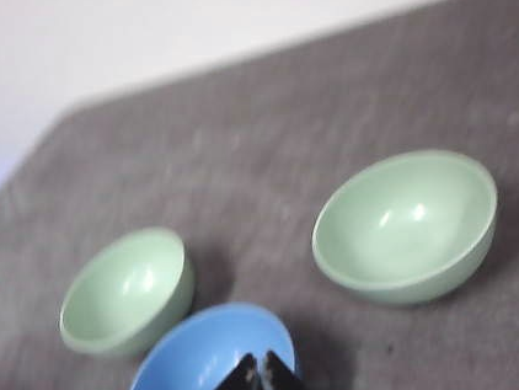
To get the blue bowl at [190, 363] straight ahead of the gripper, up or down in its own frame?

In the gripper frame, pointing straight at the blue bowl at [190, 363] requires the gripper to move down.

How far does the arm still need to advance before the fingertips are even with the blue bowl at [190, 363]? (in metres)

0.269 m along the approach axis.

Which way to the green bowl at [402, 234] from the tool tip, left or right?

Hmm, right.

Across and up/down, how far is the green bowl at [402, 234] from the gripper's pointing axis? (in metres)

The gripper should go 0.120 m to the right and 0.075 m down.

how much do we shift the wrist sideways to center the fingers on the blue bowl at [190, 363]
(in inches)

Maybe 2.2 in to the left.

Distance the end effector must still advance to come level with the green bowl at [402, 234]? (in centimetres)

Close to 32.4 cm.

